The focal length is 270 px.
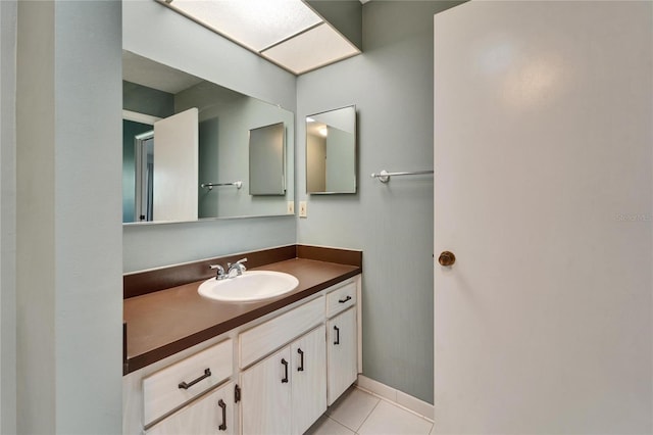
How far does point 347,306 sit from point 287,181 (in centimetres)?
93

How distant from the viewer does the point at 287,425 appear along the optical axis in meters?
1.17

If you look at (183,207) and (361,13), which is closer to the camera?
(183,207)

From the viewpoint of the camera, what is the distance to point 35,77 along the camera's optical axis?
569 mm

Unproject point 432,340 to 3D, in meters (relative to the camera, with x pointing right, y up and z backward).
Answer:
(0.57, -0.67, -1.48)

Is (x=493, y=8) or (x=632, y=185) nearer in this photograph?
(x=632, y=185)

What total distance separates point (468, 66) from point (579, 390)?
49.8 inches

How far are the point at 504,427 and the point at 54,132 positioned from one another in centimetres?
166

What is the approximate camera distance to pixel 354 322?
5.45ft

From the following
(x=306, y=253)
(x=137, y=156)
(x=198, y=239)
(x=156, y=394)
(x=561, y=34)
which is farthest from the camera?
(x=306, y=253)

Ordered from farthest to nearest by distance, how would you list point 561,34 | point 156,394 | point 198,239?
point 198,239, point 561,34, point 156,394

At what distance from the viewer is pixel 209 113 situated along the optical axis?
57.0 inches

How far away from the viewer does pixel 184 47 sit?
1.32m

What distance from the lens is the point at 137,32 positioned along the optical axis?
1155 mm

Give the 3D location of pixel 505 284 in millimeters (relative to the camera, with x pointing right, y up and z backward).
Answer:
(694, -259, -1054)

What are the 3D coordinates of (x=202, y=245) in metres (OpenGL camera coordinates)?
(-0.66, -0.15, -1.44)

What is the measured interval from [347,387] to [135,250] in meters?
1.33

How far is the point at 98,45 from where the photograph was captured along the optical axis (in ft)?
1.83

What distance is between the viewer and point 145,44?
3.87 ft

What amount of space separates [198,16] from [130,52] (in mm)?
411

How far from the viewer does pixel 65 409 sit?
528 mm

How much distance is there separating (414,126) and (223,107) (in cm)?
106

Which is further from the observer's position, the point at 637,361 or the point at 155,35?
the point at 155,35
